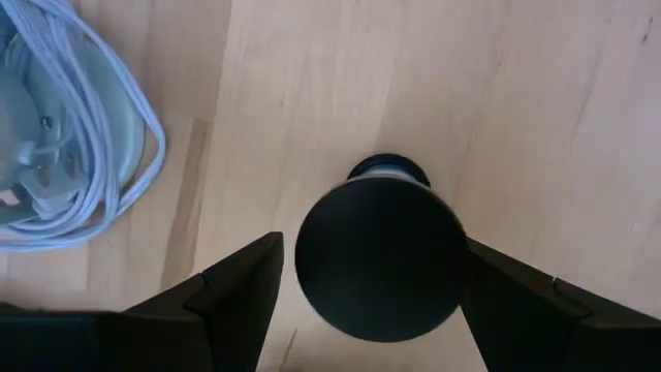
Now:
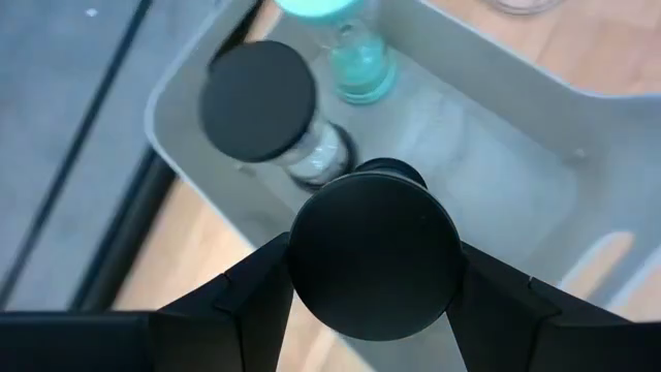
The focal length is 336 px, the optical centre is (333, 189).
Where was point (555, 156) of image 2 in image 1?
out of view
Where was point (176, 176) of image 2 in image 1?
out of view
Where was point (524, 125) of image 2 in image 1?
out of view
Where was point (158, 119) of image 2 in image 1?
out of view
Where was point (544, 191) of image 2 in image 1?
out of view
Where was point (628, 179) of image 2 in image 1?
out of view
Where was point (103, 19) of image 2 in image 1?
out of view
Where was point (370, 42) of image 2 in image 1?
out of view
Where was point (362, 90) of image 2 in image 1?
out of view
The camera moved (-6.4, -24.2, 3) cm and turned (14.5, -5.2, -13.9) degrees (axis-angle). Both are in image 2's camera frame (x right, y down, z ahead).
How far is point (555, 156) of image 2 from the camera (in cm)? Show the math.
In image 1: out of view, so can't triangulate
Depth by eye ≈ 18.3 cm
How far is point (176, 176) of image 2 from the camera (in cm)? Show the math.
In image 1: out of view, so can't triangulate
Depth by eye ≈ 24.8 cm
